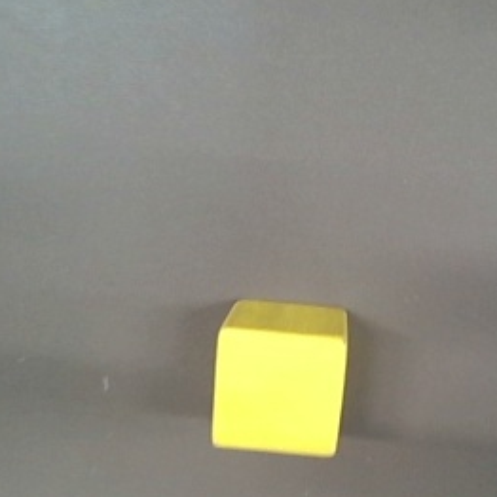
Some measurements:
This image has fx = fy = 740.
How wide is the block at pixel (x=277, y=376) from the gripper's point of view? I need it in centimeters. Number only.
5.1
